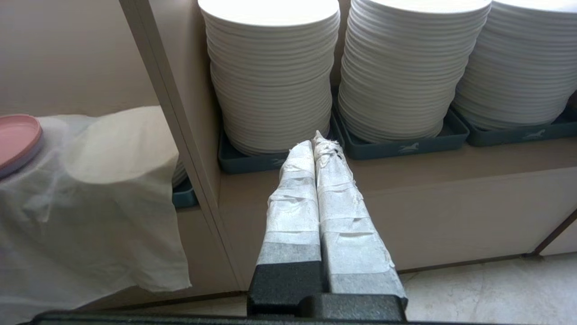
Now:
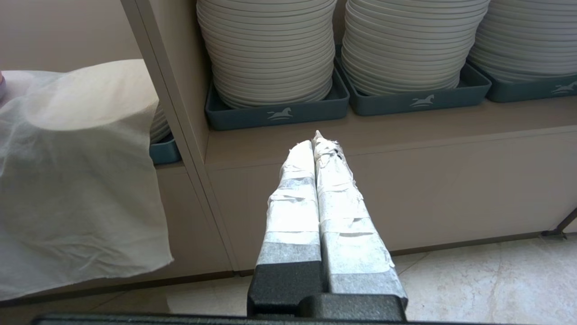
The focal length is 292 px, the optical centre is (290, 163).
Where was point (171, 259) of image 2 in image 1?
[189, 285]
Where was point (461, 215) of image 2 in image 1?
[446, 242]
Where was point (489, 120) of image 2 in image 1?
[468, 165]
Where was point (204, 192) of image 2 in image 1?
[218, 229]
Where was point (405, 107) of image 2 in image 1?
[394, 152]
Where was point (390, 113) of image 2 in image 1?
[380, 158]
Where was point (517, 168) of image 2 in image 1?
[494, 204]
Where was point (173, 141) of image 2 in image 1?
[191, 187]
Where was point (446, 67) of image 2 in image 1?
[429, 119]
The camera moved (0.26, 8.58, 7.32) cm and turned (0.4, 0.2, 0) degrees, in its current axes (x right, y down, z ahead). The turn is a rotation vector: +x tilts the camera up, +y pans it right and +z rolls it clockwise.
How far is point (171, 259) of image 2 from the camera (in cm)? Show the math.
Match in image 1: (189, 285)
Lens distortion: small
With the camera's turn undone = (189, 285) rotated by (-0.4, -0.2, 0) degrees = (188, 288)
Disparity in y = 288 - 259 = 29 px
Pixels from centre = 288 - 163 = 125 px
Depth = (focal length * move down - pixels from centre * move ahead) / disparity = (292 * 8.58 - 125 * 7.32) / 29 = (2505.36 - 915) / 29 = 1590.36 / 29 = 54.8 cm
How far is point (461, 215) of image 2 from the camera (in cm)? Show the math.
Match in image 1: (446, 242)
Lens distortion: small
With the camera's turn undone = (446, 242) rotated by (-0.4, -0.2, 0) degrees = (445, 244)
Disparity in y = 244 - 215 = 29 px
Pixels from centre = 244 - 163 = 81 px
Depth = (focal length * move down - pixels from centre * move ahead) / disparity = (292 * 8.58 - 81 * 7.32) / 29 = (2505.36 - 592.92) / 29 = 1912.44 / 29 = 65.9 cm
